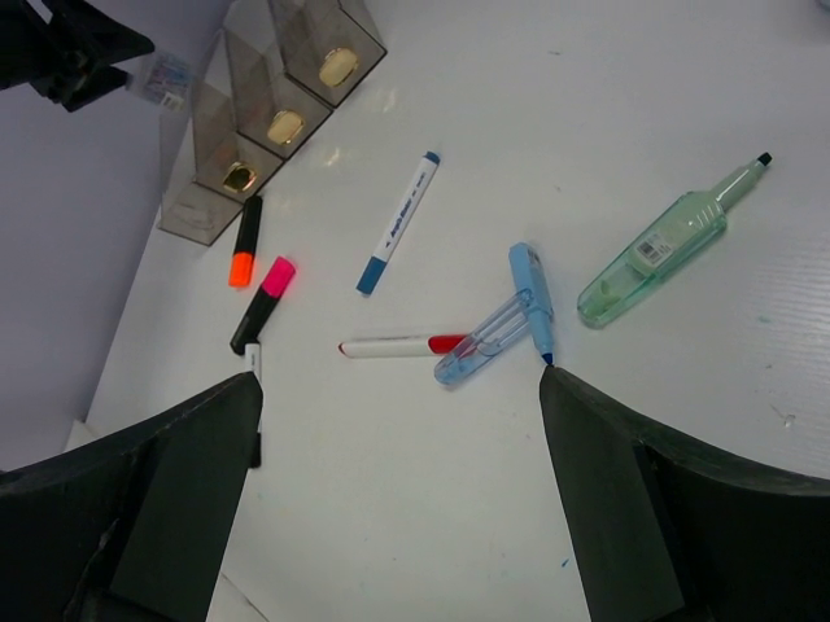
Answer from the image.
check: width of the pale-green clip < 0.6in? -> no
What's the distance to the pale-green clip from the camera position? -> 10.1in
